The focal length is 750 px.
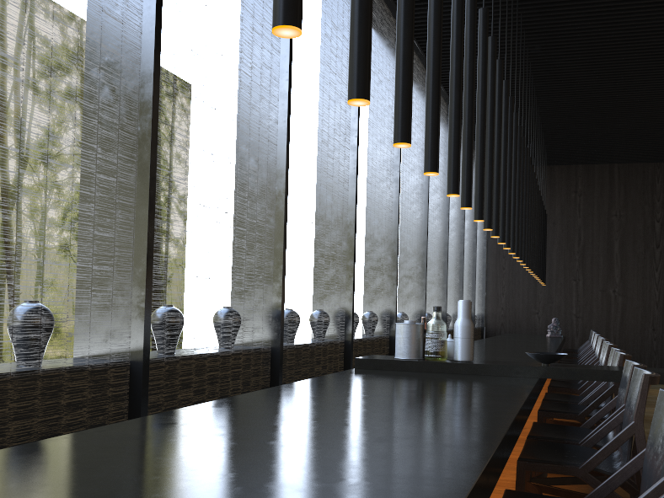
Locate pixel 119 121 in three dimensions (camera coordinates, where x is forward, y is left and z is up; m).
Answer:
(3.23, 0.90, 0.54)

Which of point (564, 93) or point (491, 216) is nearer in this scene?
point (491, 216)

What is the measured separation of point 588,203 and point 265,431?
1318 centimetres

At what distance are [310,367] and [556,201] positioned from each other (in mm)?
10242

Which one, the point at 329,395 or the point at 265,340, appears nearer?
the point at 329,395

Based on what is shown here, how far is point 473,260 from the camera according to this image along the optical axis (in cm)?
1312

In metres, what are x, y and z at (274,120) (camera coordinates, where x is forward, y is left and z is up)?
(4.65, 0.35, 0.79)

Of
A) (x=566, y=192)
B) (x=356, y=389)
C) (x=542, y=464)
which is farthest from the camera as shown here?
(x=566, y=192)

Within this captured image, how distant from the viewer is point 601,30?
7.68 meters

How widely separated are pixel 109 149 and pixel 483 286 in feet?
39.3

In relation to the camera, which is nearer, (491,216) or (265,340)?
(265,340)

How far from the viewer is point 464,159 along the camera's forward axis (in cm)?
390

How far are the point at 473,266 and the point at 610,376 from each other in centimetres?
942

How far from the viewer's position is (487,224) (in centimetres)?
482

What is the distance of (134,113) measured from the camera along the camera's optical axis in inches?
126

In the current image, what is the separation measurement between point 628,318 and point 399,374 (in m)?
11.1

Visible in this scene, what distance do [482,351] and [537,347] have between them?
1451 millimetres

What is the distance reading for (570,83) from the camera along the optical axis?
368 inches

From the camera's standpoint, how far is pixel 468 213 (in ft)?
41.4

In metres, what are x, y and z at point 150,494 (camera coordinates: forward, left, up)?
(1.27, 0.31, -0.42)

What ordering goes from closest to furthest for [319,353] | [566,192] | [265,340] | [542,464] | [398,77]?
[398,77]
[542,464]
[265,340]
[319,353]
[566,192]

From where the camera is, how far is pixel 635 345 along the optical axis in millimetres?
13574

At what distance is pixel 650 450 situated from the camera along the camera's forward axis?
2.11m
